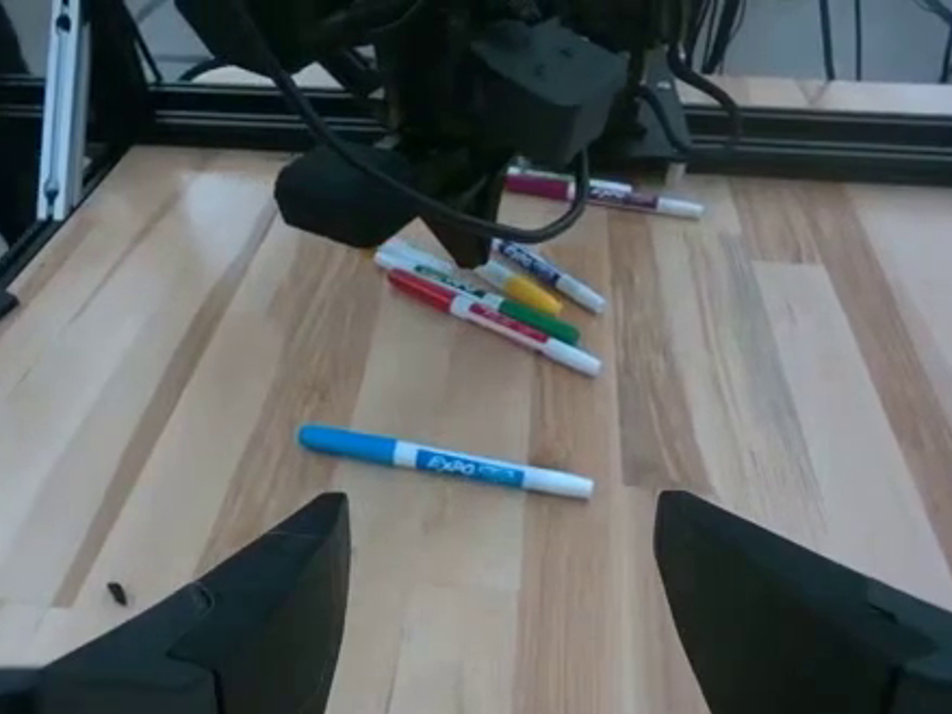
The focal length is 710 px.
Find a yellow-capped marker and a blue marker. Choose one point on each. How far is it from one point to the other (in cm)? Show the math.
Yellow-capped marker: at (512, 283), depth ≈ 40.5 cm
Blue marker: at (374, 448), depth ≈ 32.3 cm
Difference across the image ≈ 11.4 cm
Depth difference = 40.5 - 32.3 = 8.2 cm
Total distance = √(difference across the image² + depth difference²) = √(11.4² + 8.2²) = 14.0 cm
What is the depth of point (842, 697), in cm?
6.4
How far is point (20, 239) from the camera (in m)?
0.45
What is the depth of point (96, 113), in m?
0.52
